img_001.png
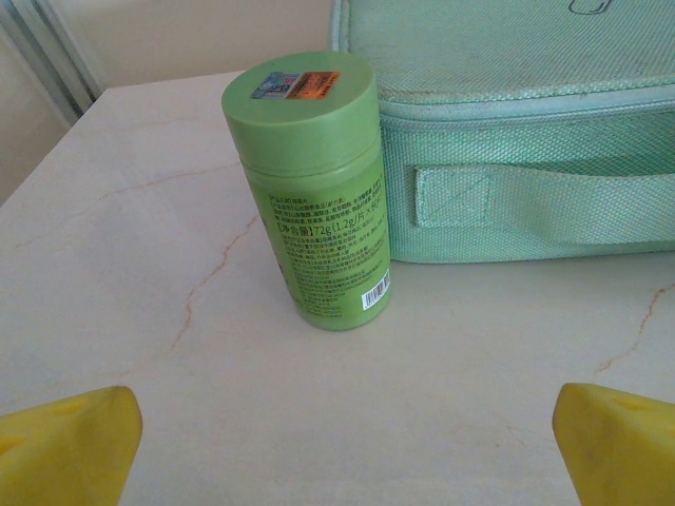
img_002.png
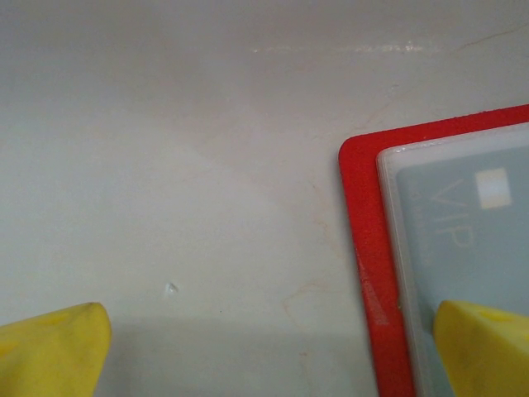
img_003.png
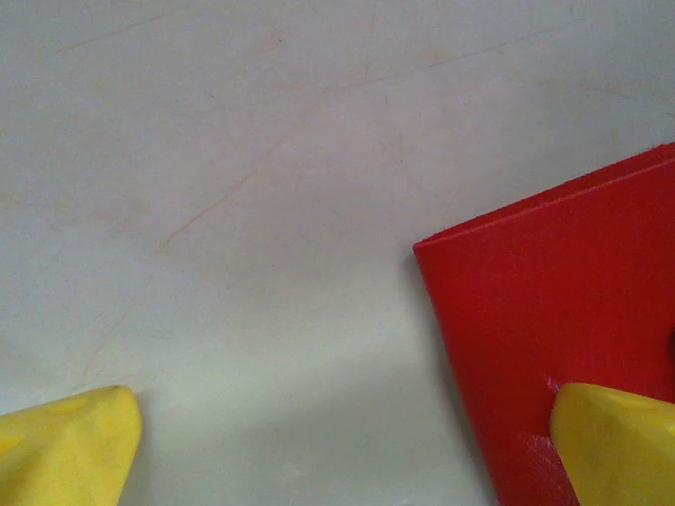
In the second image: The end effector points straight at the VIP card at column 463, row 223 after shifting 0.06 m to the right and 0.02 m up.
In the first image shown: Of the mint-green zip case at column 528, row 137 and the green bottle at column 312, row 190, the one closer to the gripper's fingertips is the green bottle.
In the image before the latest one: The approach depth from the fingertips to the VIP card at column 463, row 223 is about 0.02 m.
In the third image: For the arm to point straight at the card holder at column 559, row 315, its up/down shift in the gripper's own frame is 0.02 m up.
